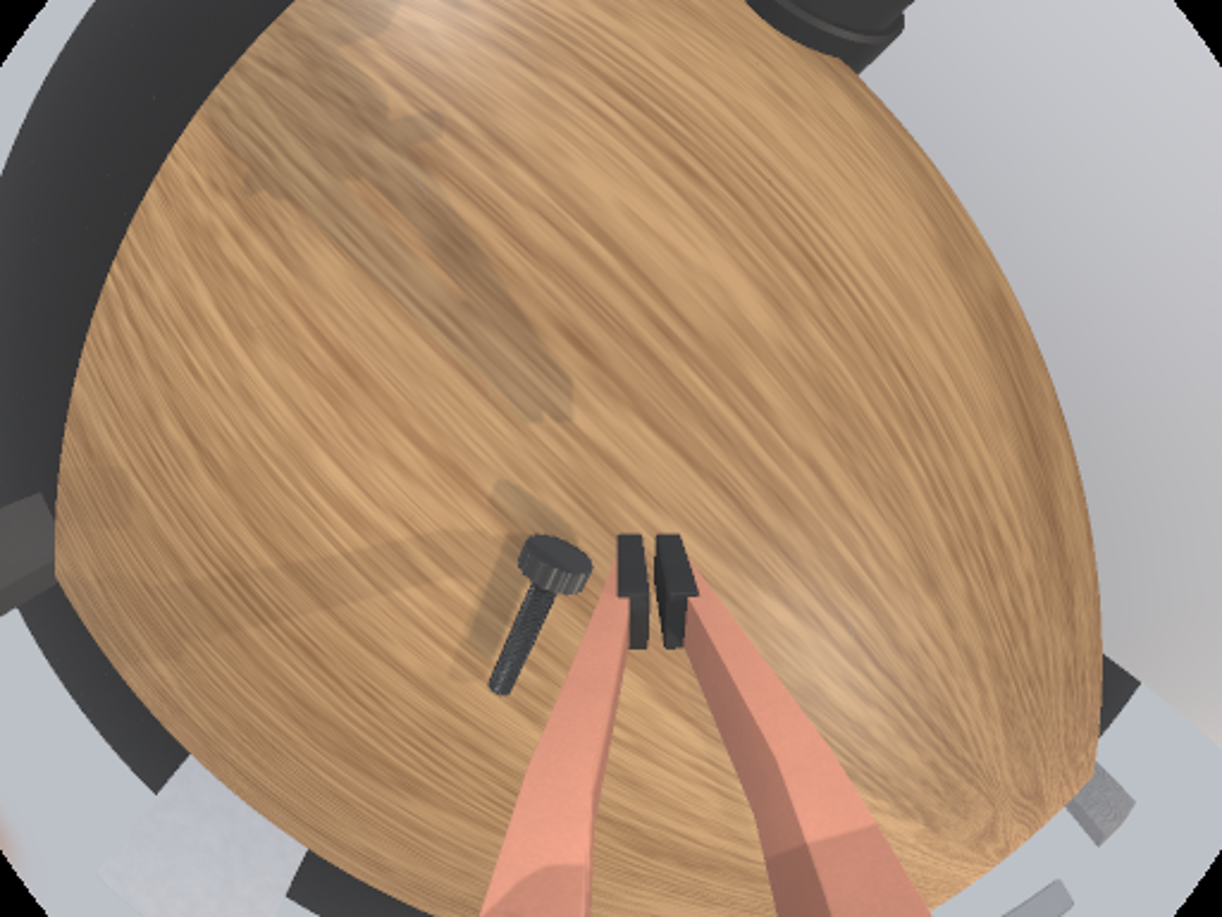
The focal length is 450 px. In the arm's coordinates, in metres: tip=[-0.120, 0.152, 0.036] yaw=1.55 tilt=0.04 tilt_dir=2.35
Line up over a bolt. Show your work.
Bolt: at (550, 571)
Where the gripper would land: (636, 507)
Offset right in the picture ~ -0.034 m
Offset up in the picture ~ -0.015 m
Picture right, in the arm's axes = (cos(yaw), sin(yaw)) = (cos(1.55), sin(1.55)) = (0.021, 1.000)
Picture up, in the arm's axes = (-sin(yaw), cos(yaw)) = (-1.000, 0.021)
Move = offset right * picture right + offset up * picture up = -0.034 * (0.021, 1.000) + (-0.015) * (-1.000, 0.021) = (0.014, -0.034) m
Goal = tip + move = (-0.120, 0.152) + (0.014, -0.034) = (-0.106, 0.118) m
Distance to move = sqrt(0.014**2 + (-0.034)**2) = 0.037 m
Lined up before the move (within 0.02 m)? 0.037 >= 0.02, so no
